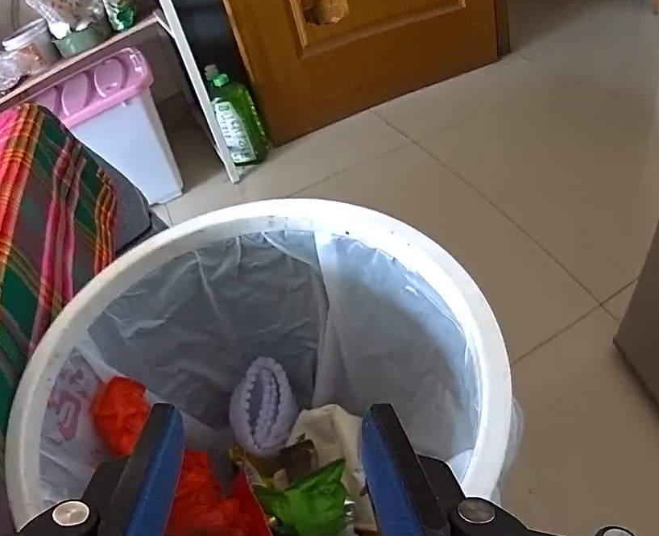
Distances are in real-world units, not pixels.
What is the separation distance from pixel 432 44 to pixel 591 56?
62.1 centimetres

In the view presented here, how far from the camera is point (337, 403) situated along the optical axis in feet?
1.144

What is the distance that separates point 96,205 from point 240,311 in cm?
28.4

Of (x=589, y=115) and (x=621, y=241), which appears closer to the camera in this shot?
(x=621, y=241)

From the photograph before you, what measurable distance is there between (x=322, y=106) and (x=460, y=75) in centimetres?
45.9

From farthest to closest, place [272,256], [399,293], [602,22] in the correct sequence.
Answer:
[602,22]
[272,256]
[399,293]

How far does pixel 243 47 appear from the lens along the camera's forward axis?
1.043 meters

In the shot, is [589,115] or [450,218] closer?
[450,218]

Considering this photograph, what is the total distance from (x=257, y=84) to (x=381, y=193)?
15.68 inches

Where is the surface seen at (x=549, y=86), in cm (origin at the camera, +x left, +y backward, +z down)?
(-64.2, -126.6, -52.1)

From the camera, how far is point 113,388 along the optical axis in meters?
0.270

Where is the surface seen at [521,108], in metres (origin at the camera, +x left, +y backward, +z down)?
(-0.514, -1.198, -0.421)

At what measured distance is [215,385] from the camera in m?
0.353

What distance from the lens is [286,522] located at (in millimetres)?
263

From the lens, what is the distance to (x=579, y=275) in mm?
797

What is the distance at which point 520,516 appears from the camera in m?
0.540

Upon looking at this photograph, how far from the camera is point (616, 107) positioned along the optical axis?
115.8cm

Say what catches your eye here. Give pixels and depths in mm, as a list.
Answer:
- green packet (310, 502): 267 mm
- green bottle (241, 119): 1102 mm
- trash (263, 493): 280 mm
- pale purple knobbly ball (267, 402): 332 mm
